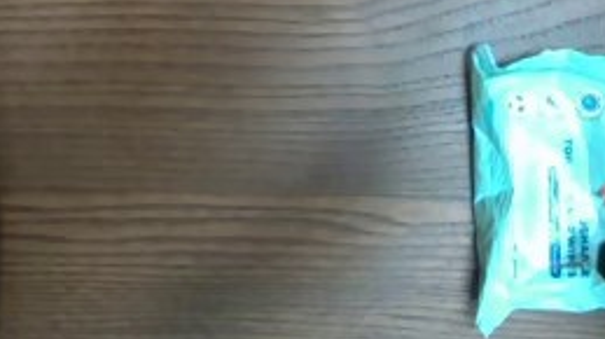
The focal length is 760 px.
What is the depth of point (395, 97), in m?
0.353
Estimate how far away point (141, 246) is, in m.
0.352
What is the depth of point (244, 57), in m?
0.352
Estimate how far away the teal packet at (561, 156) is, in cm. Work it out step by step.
Real size ≈ 11.5 cm
Endpoints: (561, 50), (561, 309)
Size in the image = 309 - 50 = 259 px
Distance from the camera = focal length × real size / size in the image = 760 × 11.5 / 259 = 33.7 cm
